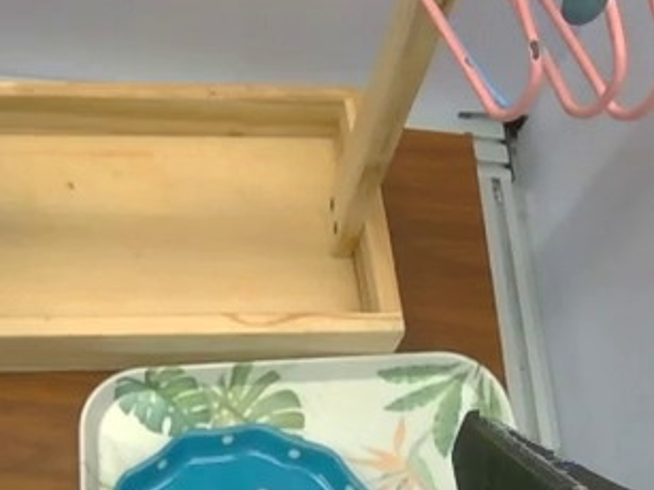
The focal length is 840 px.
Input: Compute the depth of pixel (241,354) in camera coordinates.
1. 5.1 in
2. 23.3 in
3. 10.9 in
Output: 2
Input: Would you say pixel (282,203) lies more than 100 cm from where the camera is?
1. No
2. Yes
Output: 1
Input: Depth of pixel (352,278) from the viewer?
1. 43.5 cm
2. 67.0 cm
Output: 2
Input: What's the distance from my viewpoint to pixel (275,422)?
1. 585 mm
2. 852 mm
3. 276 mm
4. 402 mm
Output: 1
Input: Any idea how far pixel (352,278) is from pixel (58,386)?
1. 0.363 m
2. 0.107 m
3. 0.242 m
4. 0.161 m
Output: 3
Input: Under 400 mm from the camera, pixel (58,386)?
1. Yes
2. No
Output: 2
